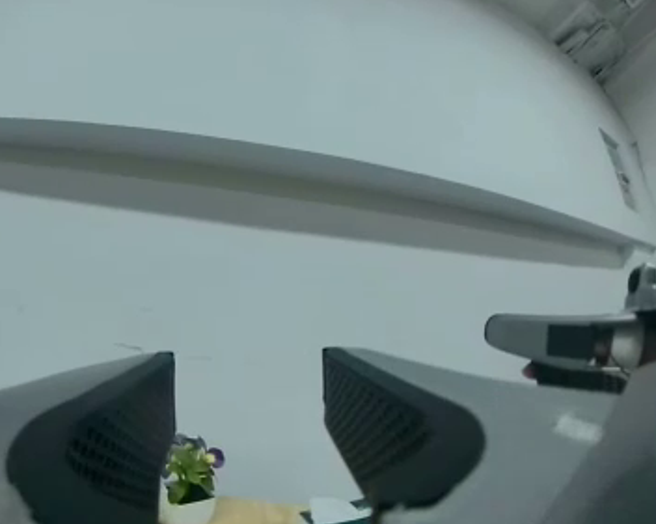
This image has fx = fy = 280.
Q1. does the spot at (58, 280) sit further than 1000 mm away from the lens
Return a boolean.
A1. false

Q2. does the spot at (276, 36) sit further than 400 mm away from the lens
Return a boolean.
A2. true

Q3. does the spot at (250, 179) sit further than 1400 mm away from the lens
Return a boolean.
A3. false

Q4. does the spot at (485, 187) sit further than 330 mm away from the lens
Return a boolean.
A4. true

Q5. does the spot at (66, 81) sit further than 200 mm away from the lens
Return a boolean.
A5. true

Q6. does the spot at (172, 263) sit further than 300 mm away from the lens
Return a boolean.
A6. true

